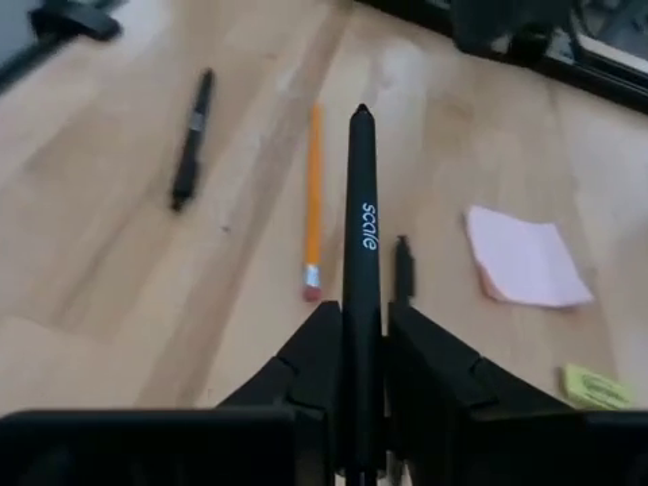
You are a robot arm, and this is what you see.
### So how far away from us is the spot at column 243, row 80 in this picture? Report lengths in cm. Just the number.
34.5

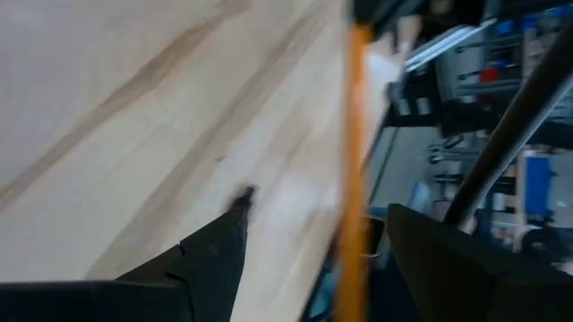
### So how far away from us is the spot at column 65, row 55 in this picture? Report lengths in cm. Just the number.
12.0

